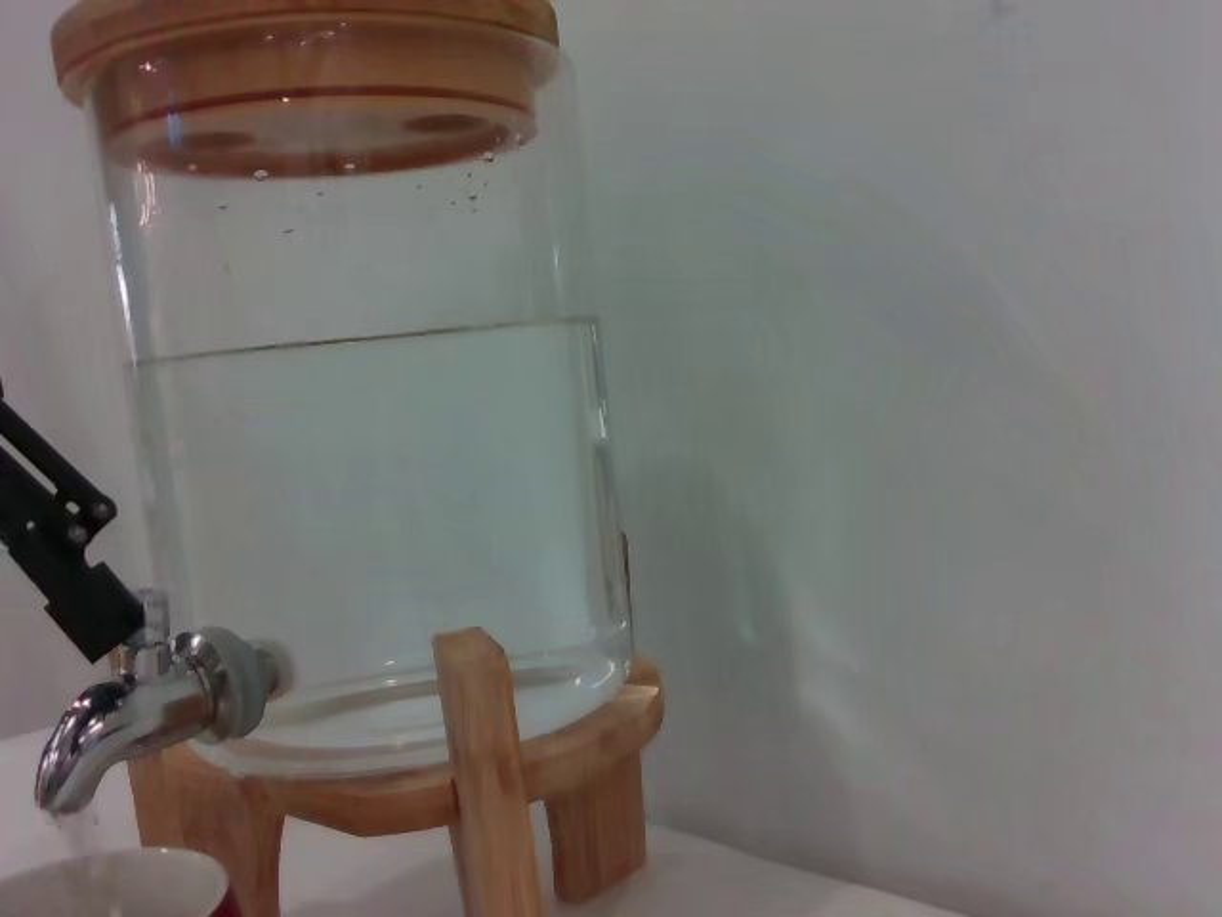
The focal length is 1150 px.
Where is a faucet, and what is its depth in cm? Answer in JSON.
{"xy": [201, 686], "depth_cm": 32.5}
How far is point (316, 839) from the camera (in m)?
0.55
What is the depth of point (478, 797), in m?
0.30
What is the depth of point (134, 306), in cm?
33.7
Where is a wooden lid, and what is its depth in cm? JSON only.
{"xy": [96, 33], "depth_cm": 31.2}
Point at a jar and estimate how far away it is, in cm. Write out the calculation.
Position in the image: (340, 180)
Edges: (135, 397), (598, 345)
Apparent span = sqrt((598 - 135)^2 + (397 - 345)^2) = 466 px
Physical span: about 13.9 cm
Distance = focal length * physical span / apparent span = 1150 * 13.9 / 466 = 34.3 cm
